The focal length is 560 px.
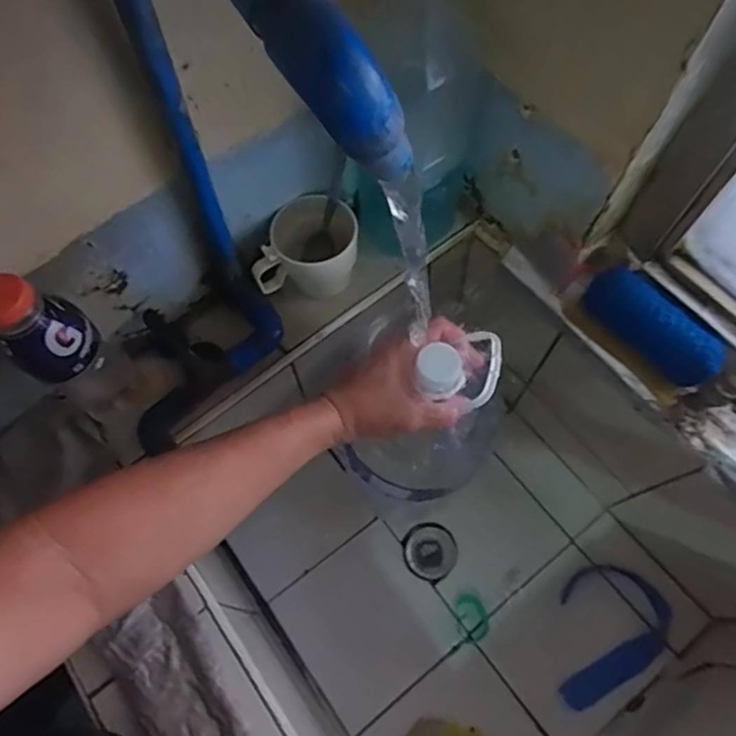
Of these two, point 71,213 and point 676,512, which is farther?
point 676,512

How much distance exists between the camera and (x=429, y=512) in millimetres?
828

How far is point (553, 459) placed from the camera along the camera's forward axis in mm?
851

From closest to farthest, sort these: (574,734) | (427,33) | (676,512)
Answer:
(427,33) → (574,734) → (676,512)

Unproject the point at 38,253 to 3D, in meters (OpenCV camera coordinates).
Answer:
(-0.287, -0.100, 0.484)

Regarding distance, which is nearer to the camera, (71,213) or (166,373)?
(71,213)

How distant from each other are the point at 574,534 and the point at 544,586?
87 millimetres

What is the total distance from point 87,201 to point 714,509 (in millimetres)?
838

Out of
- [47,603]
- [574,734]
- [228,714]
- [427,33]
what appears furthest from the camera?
[574,734]

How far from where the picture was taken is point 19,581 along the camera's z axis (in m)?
0.31

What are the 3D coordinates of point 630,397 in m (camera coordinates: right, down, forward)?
(0.286, 0.032, 0.606)

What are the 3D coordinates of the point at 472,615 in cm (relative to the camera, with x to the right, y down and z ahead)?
(14.5, 34.5, 77.6)

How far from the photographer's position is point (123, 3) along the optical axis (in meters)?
0.32

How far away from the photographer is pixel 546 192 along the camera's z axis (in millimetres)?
552

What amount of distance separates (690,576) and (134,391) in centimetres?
74.8

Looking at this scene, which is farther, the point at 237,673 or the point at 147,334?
the point at 147,334

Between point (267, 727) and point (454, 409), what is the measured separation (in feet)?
1.02

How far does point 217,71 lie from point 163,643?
0.47 metres

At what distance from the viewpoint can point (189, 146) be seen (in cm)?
42.3

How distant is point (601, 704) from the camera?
0.72 metres

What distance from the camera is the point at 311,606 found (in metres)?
0.78

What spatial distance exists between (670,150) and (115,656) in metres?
0.64

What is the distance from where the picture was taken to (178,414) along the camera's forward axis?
55.8cm
